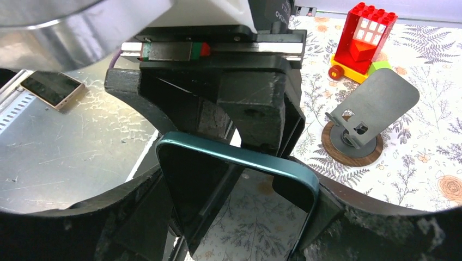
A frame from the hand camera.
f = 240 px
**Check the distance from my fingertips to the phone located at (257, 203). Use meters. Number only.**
0.044

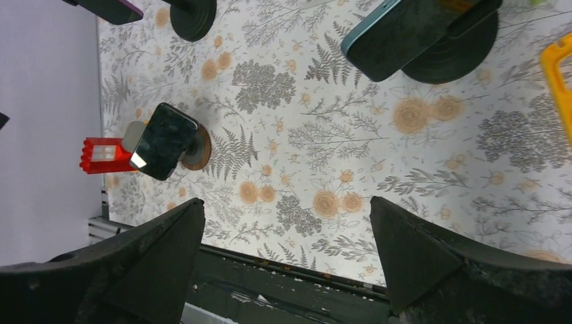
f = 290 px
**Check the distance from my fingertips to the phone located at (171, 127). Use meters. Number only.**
0.382

